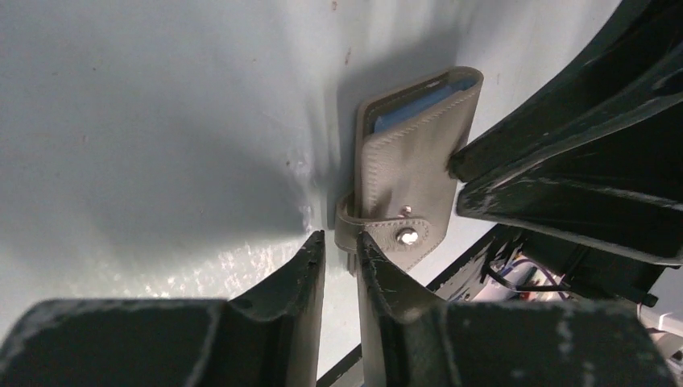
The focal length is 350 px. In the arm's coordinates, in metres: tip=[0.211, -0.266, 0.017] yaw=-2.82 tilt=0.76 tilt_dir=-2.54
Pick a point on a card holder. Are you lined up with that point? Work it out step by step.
Card holder: at (397, 205)
Spot straight below the gripper: (321, 223)
Offset right in the image ~ 0.032 m
Offset up in the image ~ 0.002 m
Image right, in the arm's axes = (cos(yaw), sin(yaw)) = (cos(-2.82), sin(-2.82)) = (-0.949, -0.316)
Image up, in the arm's axes = (-sin(yaw), cos(yaw)) = (0.316, -0.949)
Move = offset right * image right + offset up * image up = 0.032 * (-0.949, -0.316) + 0.002 * (0.316, -0.949) = (-0.030, -0.012) m
Goal = tip + move = (0.211, -0.266) + (-0.030, -0.012) = (0.181, -0.278) m
Length of the move = sqrt((-0.030)**2 + (-0.012)**2) = 0.032 m
Lined up (within 0.02 m)? 0.032 >= 0.02, so no
